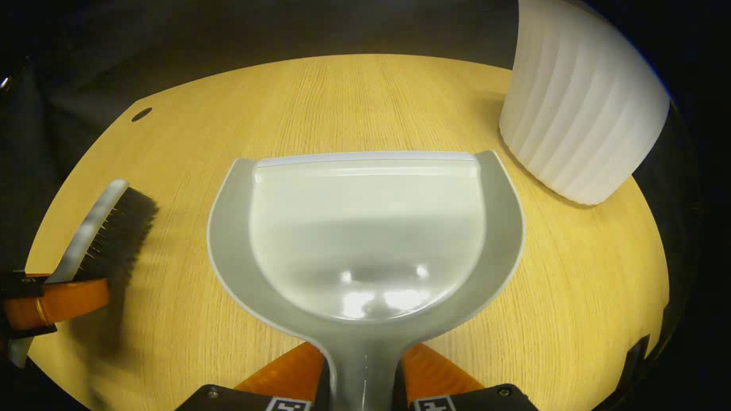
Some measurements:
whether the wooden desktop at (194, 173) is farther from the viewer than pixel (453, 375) Yes
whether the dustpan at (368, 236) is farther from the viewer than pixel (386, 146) No
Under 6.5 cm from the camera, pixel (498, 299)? No
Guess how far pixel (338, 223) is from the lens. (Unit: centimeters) 16.4 cm
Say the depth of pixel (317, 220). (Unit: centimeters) 16.5 cm
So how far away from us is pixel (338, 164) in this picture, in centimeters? 17.8 cm
